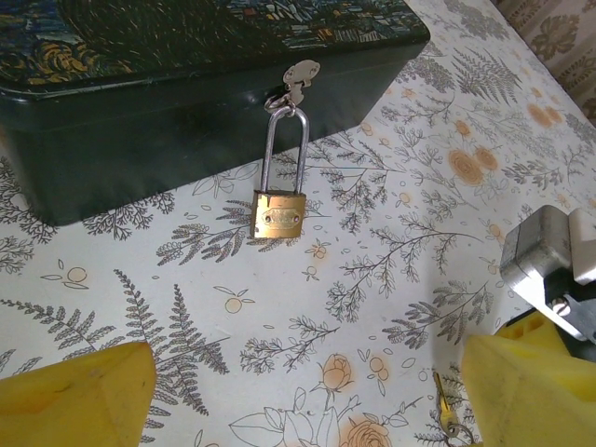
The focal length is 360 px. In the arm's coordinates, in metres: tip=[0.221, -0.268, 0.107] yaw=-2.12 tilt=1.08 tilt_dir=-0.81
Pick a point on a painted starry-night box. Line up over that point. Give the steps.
Painted starry-night box: pixel (133, 100)
Going straight down, the gripper lands at: (222, 399)
Offset right in the image ≈ -0.061 m
Offset up in the image ≈ 0.084 m
Image right, in the arm's axes = (cos(yaw), sin(yaw)) = (cos(-2.12), sin(-2.12)) = (-0.522, -0.853)
Image up, in the arm's axes = (-sin(yaw), cos(yaw)) = (0.853, -0.522)
Move = offset right × image right + offset up × image up = -0.061 × (-0.522, -0.853) + 0.084 × (0.853, -0.522) = (0.103, 0.008) m
New position = tip + move = (0.221, -0.268) + (0.103, 0.008) = (0.324, -0.260) m
Distance to move = √(0.103² + 0.008²) = 0.103 m
Already lined up (within 0.02 m)? 0.103 ≥ 0.02, so no
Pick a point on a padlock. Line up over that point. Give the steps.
Padlock: pixel (277, 209)
Going straight down, the gripper lands at: (222, 399)
Offset right in the image ≈ 0.015 m
Offset up in the image ≈ 0.094 m
Image right, in the arm's axes = (cos(yaw), sin(yaw)) = (cos(-2.12), sin(-2.12)) = (-0.522, -0.853)
Image up, in the arm's axes = (-sin(yaw), cos(yaw)) = (0.853, -0.522)
Move = offset right × image right + offset up × image up = 0.015 × (-0.522, -0.853) + 0.094 × (0.853, -0.522) = (0.072, -0.062) m
New position = tip + move = (0.221, -0.268) + (0.072, -0.062) = (0.293, -0.330) m
Distance to move = √(0.072² + (-0.062)²) = 0.095 m
Already lined up (within 0.02 m)? 0.095 ≥ 0.02, so no
